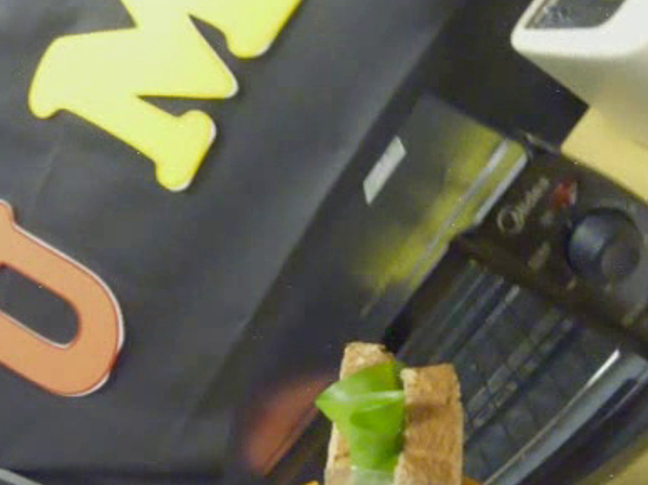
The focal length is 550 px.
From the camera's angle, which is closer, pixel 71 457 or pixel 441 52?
pixel 441 52

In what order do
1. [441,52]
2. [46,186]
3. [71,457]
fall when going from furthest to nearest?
1. [71,457]
2. [46,186]
3. [441,52]

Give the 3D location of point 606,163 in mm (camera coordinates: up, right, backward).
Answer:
(91, 271, -460)

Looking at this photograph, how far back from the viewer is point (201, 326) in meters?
0.734

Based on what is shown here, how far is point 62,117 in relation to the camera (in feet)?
2.163

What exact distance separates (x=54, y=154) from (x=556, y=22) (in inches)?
25.35

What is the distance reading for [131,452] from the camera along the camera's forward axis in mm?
841

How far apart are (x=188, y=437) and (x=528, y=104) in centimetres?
75.8

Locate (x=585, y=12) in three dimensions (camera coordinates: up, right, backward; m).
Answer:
(0.179, 0.170, -0.297)

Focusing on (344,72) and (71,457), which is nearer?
(344,72)

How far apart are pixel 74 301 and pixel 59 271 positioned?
0.187 feet

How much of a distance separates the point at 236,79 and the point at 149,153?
158 mm

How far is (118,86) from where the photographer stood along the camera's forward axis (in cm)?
63.8

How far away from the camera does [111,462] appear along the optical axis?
0.857 m

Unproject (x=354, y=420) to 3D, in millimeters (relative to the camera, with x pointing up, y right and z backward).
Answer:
(-44, 6, -112)

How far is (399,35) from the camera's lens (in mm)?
571

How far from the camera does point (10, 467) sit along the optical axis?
896 mm

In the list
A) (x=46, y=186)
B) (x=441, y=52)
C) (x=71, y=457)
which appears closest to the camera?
(x=441, y=52)

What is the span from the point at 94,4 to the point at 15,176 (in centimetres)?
29.9

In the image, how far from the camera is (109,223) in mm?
700

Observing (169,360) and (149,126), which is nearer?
(149,126)

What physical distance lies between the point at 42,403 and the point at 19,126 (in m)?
0.541

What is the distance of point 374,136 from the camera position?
0.619 metres
